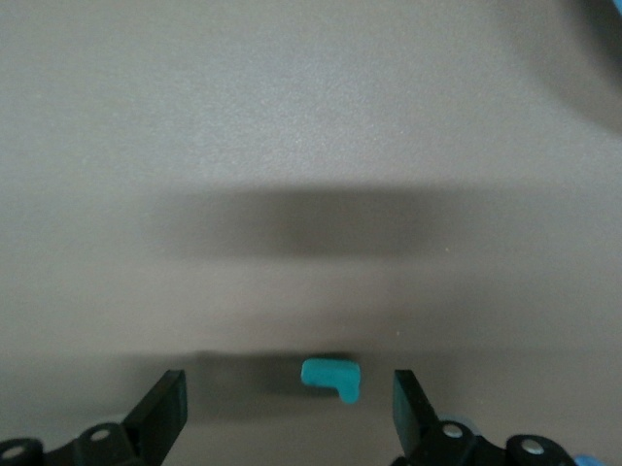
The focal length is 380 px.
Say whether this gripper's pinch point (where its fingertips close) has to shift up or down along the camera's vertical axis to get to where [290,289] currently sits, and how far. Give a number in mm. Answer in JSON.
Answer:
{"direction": "up", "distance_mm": 40}

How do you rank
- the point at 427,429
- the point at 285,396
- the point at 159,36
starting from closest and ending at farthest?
the point at 427,429 < the point at 159,36 < the point at 285,396

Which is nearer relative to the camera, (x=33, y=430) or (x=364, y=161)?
(x=364, y=161)

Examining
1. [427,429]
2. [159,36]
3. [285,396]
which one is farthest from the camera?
[285,396]

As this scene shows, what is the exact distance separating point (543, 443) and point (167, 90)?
0.171 meters

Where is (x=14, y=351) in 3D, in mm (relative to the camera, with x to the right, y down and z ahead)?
(-136, 52, 169)

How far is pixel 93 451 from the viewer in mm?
97

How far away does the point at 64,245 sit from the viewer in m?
0.160

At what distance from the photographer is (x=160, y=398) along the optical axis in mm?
126

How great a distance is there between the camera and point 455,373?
0.554ft

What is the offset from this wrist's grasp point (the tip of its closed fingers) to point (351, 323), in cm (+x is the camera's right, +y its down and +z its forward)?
(2.7, -2.4, 0.1)

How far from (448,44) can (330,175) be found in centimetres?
6.8

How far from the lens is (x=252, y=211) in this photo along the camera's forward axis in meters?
0.157

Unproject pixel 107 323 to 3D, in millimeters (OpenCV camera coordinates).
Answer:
(-92, 39, 166)

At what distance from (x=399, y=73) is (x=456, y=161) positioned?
1.64 inches

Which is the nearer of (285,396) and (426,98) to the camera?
(426,98)

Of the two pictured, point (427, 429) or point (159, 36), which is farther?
point (159, 36)

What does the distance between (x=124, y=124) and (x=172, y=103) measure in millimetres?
22

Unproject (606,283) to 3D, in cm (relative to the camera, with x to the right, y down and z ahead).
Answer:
(12.6, 2.0, 16.1)

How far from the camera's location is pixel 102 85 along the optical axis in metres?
0.149

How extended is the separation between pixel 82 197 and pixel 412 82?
143 mm

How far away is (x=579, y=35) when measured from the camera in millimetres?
144

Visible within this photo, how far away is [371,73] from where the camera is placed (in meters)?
0.147

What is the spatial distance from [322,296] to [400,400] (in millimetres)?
52

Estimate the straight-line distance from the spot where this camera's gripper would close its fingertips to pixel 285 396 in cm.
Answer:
1.3

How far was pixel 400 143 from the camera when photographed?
5.97 inches

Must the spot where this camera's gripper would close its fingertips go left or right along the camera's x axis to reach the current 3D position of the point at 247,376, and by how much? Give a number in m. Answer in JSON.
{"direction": "left", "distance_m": 0.020}
